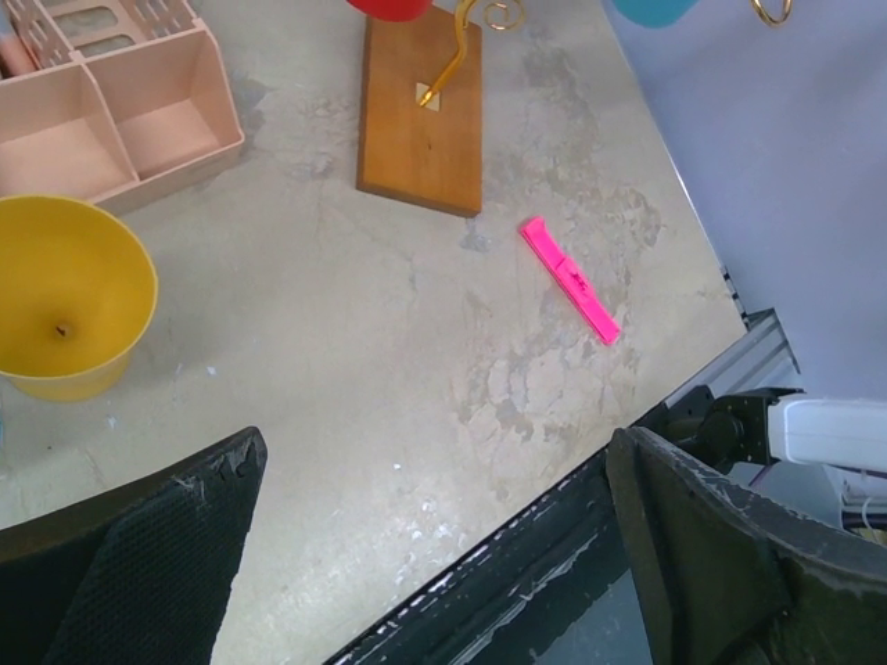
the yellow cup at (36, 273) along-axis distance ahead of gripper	15.0 cm
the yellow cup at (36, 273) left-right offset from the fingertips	22.3 cm left
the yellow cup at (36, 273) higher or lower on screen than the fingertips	higher
